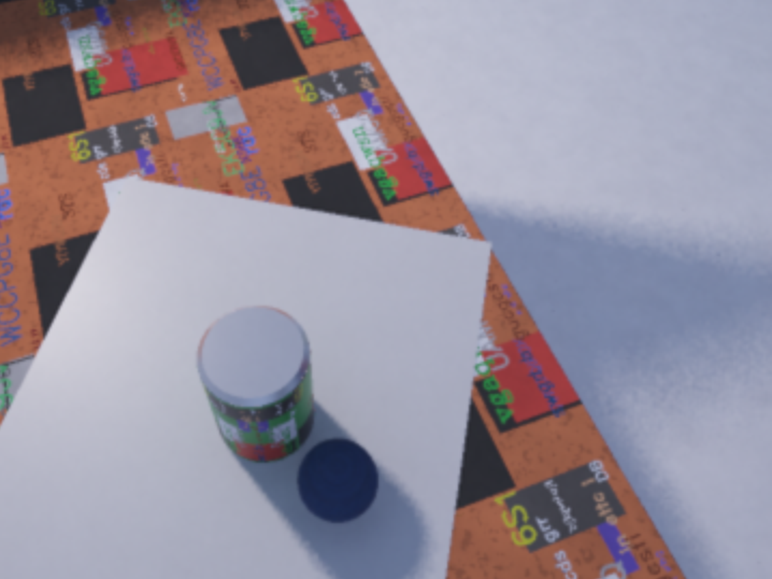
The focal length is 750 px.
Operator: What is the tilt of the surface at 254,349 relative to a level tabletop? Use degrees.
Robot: 0
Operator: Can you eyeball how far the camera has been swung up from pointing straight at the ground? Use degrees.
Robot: 33
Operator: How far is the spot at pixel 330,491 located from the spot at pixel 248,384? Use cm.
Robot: 9.2
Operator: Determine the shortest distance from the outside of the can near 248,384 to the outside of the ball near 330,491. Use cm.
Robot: 1.4
